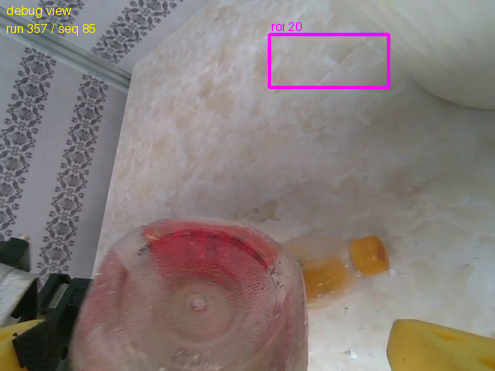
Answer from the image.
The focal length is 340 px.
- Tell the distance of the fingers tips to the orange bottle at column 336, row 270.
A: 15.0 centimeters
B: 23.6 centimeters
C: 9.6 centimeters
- B
